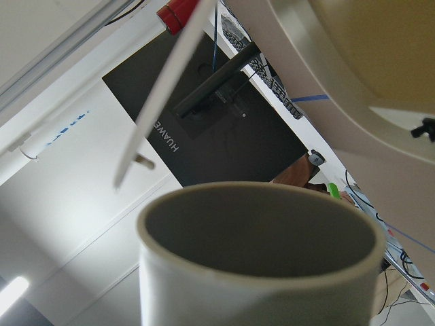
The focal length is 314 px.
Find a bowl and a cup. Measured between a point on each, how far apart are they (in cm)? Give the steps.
Bowl: pixel (319, 81), depth: about 18.3 cm
Cup: pixel (258, 272), depth: about 14.9 cm
Gap across the image: about 10.7 cm
Depth gap = 18.3 - 14.9 = 3.4 cm
Distance = sqrt(gap across the image^2 + depth gap^2) = sqrt(10.7^2 + 3.4^2) = 11.2 cm
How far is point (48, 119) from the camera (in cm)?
222.8
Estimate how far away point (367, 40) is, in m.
0.170
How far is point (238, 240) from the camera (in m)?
0.149
